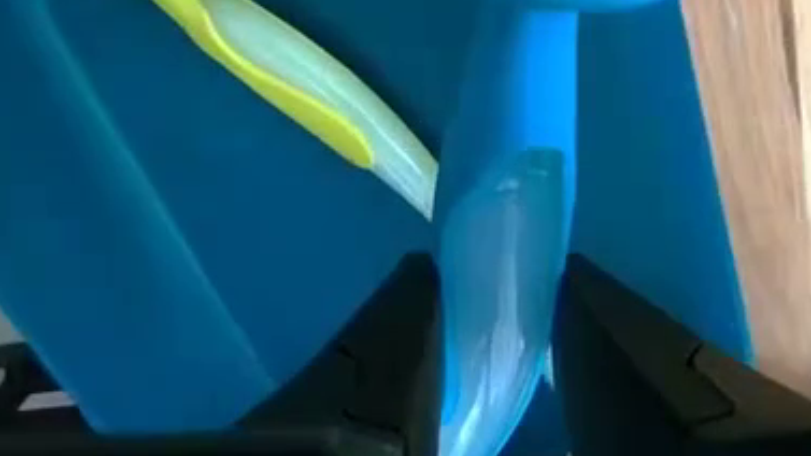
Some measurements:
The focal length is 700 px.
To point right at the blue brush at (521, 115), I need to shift 0.00 m to the right and 0.03 m up.
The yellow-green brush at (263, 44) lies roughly 0.11 m from the fingertips.
